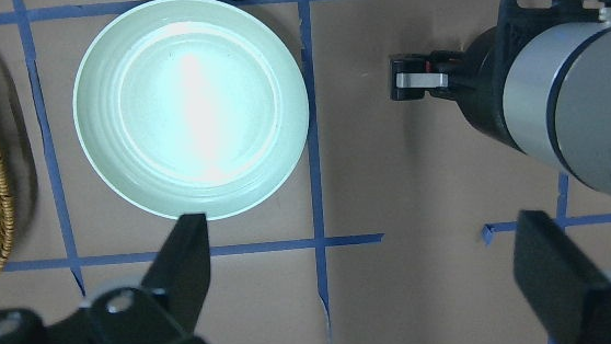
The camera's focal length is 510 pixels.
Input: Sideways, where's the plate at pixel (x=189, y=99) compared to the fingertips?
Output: 13.5 cm left.
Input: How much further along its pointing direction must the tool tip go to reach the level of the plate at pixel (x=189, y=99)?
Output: Around 28.8 cm.
